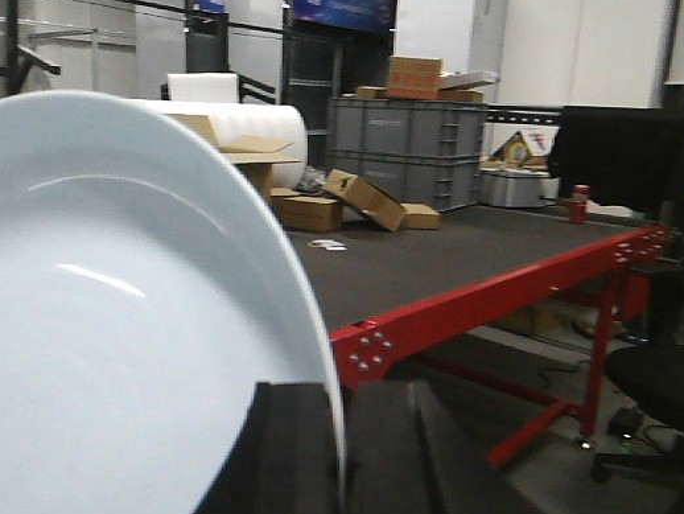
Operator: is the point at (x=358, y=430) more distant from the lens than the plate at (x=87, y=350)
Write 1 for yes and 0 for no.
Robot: 0
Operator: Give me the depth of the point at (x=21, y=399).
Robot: About 0.171 meters
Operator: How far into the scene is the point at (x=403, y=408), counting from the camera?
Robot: About 0.106 meters
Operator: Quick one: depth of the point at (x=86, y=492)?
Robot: About 0.162 meters
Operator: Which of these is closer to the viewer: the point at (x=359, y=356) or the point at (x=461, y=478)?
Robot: The point at (x=461, y=478)
